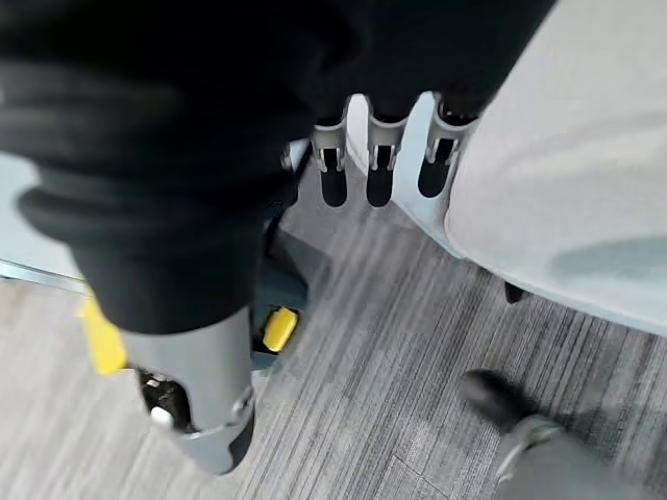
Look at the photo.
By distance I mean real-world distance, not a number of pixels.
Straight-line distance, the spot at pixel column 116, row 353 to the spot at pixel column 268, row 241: 58.8 cm.
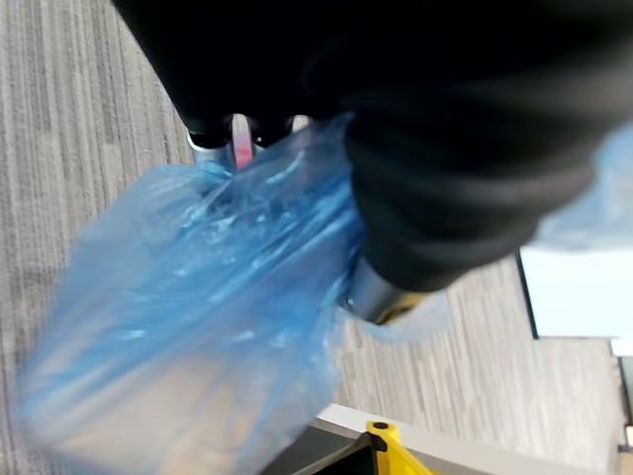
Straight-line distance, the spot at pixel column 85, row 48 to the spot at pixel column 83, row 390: 70.6 cm.
